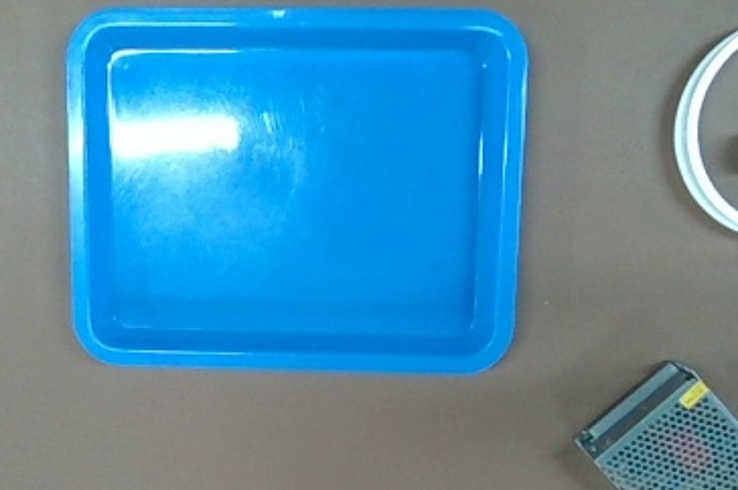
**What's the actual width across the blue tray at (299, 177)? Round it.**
33 centimeters

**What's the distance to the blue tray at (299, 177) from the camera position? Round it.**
60 centimeters

